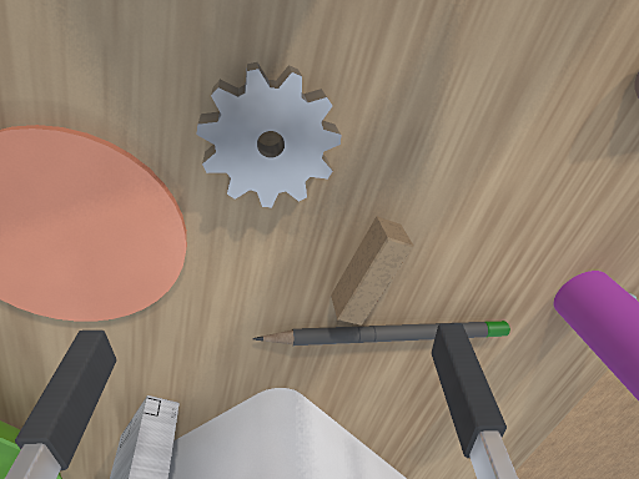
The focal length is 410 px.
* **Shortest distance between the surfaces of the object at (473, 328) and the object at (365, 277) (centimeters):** 1.7 cm
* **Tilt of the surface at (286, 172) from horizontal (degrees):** 0°
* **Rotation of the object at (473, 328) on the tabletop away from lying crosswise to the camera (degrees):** 6°
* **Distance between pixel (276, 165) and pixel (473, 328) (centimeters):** 15.4 cm
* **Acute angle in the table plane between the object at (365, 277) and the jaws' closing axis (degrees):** 66°
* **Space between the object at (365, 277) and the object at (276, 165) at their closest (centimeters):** 3.6 cm
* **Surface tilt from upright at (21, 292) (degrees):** 90°
